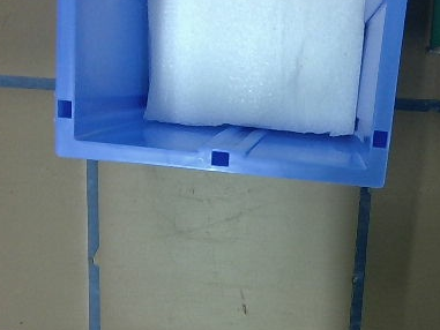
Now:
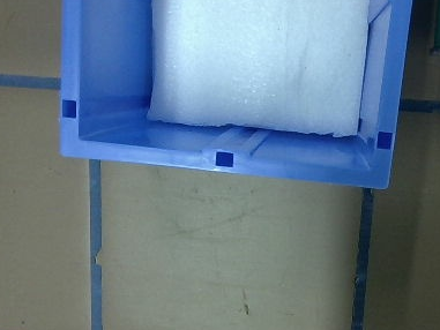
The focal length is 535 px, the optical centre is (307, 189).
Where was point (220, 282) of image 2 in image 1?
[217, 281]
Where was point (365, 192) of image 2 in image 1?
[362, 191]
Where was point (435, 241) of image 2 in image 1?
[433, 240]
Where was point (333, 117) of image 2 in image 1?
[329, 116]
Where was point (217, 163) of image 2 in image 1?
[213, 162]
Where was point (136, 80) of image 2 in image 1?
[133, 80]
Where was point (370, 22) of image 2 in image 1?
[366, 21]
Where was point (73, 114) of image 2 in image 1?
[68, 114]
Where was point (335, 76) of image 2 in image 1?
[331, 75]
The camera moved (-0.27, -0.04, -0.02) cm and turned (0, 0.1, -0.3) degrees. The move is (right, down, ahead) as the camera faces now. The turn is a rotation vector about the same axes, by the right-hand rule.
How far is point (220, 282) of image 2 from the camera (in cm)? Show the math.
Match in image 1: (217, 281)
Lens distortion: small
With the camera's turn undone = (217, 281) rotated by (0, -0.1, 0.3) degrees = (216, 281)
Parallax in x = 216 - 220 = -4 px, too small to triangulate
Depth by eye ~ 48.2 cm
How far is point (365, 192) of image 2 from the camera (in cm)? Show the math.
Match in image 1: (362, 191)
Lens distortion: small
With the camera's turn undone = (362, 191) rotated by (0, -0.1, 0.3) degrees = (361, 191)
Parallax in x = 361 - 365 = -4 px, too small to triangulate
Depth by eye ~ 46.5 cm
